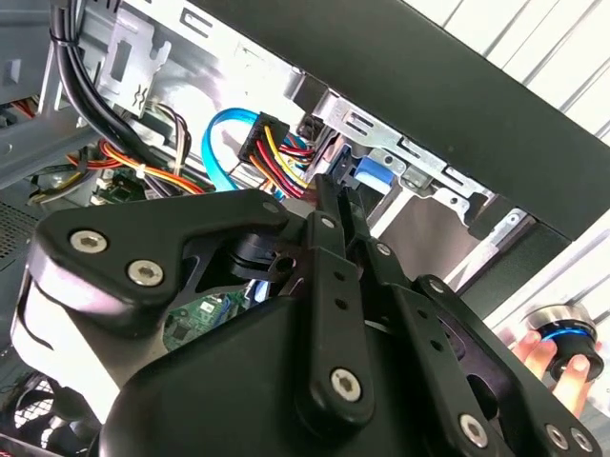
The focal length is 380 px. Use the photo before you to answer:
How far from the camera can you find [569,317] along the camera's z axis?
1.217 feet

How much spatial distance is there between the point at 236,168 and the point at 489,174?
235 millimetres

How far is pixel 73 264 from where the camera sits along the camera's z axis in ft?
0.22

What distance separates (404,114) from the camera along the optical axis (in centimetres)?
13.8

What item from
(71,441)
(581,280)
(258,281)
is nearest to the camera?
(258,281)

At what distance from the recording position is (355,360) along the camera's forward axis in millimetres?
70

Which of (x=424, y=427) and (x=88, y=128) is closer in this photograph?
(x=424, y=427)

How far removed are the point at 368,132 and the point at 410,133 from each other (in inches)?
0.63

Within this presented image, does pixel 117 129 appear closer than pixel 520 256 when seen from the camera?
No

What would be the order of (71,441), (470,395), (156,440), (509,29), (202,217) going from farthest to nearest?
(71,441) > (509,29) > (202,217) > (470,395) > (156,440)

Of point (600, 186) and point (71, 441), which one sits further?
point (71, 441)

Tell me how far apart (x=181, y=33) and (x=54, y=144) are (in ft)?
0.53

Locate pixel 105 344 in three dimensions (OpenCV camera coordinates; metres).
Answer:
(-0.036, 0.021, 0.068)

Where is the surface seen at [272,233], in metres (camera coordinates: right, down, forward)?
(-0.010, 0.002, 0.113)

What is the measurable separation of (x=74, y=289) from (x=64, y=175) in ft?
1.09

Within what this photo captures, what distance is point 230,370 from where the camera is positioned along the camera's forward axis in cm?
6.6

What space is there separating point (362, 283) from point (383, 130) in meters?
0.06

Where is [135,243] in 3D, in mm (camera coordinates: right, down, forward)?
(-35, 3, 77)

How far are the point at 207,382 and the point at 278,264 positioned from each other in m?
0.06

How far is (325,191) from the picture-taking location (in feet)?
0.50

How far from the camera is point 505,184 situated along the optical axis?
14.7 cm

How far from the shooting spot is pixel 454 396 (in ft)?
0.23

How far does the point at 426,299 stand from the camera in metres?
0.10
